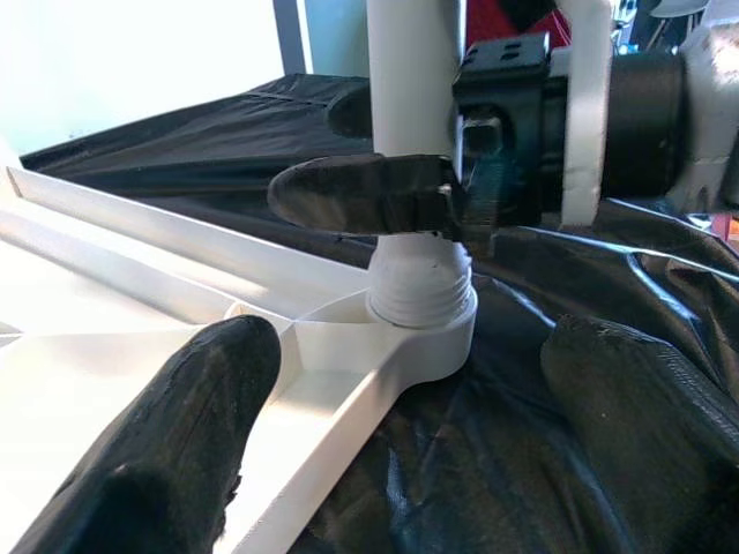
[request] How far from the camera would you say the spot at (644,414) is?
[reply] Estimated at 69 mm.
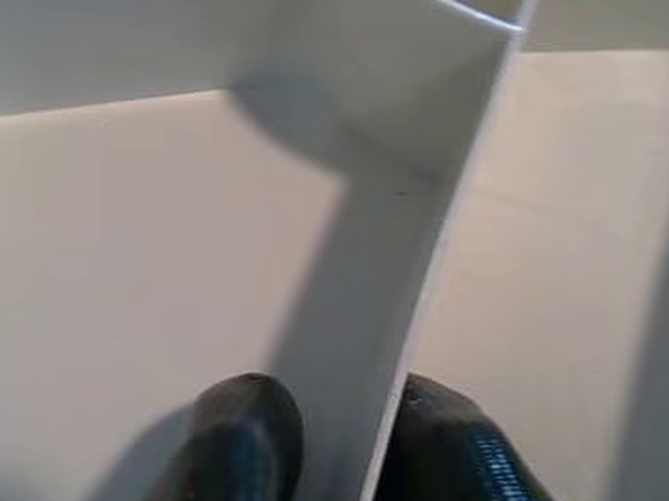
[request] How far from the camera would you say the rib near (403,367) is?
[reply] Estimated at 89 mm.
